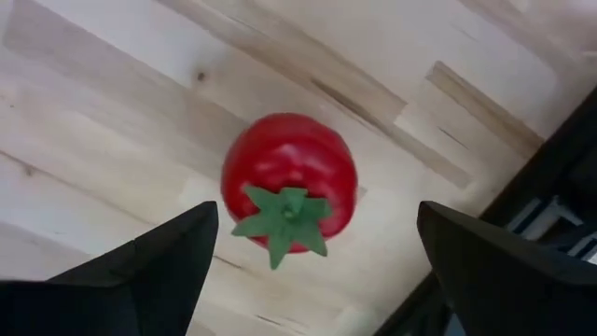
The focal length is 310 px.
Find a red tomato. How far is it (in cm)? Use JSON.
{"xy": [289, 153], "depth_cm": 13.1}
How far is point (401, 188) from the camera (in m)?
0.198
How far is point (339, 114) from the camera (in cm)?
17.9
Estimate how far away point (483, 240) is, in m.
0.076
